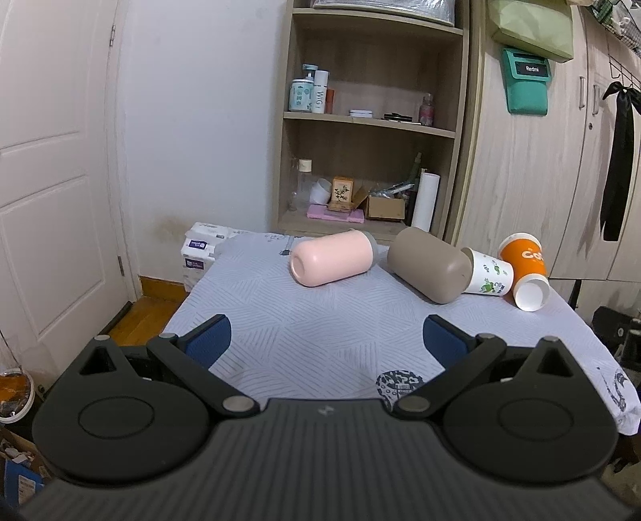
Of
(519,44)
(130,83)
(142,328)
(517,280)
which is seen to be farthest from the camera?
(142,328)

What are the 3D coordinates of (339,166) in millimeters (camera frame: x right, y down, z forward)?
(53, -288, 1032)

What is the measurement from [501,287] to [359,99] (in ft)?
2.647

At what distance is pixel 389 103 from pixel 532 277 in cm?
79.6

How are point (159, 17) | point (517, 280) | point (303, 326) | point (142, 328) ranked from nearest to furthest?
point (303, 326), point (517, 280), point (159, 17), point (142, 328)

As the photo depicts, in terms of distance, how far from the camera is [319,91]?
737mm

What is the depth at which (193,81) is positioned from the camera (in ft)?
3.334

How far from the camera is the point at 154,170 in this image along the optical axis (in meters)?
1.172

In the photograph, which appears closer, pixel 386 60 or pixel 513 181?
pixel 513 181

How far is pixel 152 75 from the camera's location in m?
0.996

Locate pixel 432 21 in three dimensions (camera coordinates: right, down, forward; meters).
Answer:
(0.284, -0.594, 0.581)

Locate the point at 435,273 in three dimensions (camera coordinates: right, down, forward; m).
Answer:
(0.140, 0.033, 0.358)

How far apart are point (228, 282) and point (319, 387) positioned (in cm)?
20.1

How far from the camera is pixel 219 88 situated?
1.027 meters

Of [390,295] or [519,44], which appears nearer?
[390,295]

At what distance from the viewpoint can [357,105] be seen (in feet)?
3.099

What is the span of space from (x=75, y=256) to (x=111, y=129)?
0.588 meters

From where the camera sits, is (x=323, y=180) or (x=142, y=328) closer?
(x=323, y=180)

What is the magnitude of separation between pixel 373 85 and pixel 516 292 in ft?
2.741

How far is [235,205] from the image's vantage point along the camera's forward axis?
121.8 cm

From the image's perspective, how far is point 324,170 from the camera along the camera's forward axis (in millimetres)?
1041

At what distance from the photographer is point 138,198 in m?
1.229

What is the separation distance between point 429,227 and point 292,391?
2.490 ft
